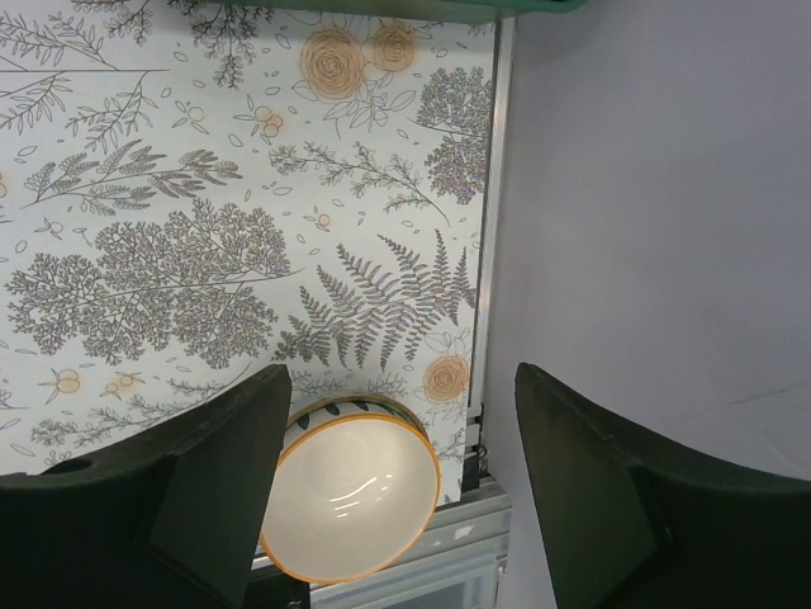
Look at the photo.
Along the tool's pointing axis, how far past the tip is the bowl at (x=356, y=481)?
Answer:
4.5 centimetres
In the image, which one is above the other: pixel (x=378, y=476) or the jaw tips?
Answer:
the jaw tips
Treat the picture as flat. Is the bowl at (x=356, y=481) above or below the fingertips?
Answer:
below
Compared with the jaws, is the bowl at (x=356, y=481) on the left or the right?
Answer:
left
